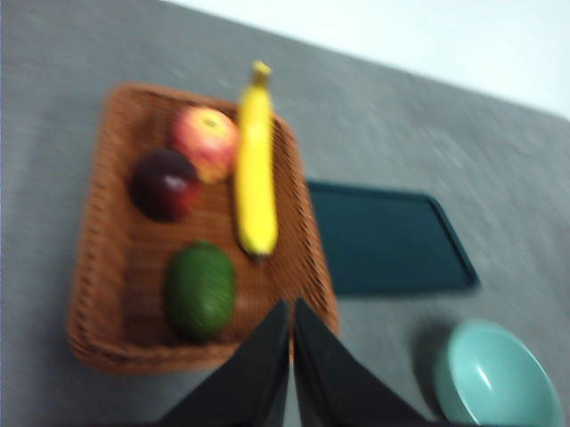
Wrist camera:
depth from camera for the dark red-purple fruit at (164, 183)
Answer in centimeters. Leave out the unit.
35.1
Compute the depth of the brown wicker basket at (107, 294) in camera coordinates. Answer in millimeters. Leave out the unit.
302
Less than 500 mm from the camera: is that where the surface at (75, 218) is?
Yep.
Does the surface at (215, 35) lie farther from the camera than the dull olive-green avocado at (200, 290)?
Yep.
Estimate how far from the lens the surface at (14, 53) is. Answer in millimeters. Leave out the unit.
461
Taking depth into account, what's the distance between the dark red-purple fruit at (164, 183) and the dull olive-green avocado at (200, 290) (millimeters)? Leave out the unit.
105
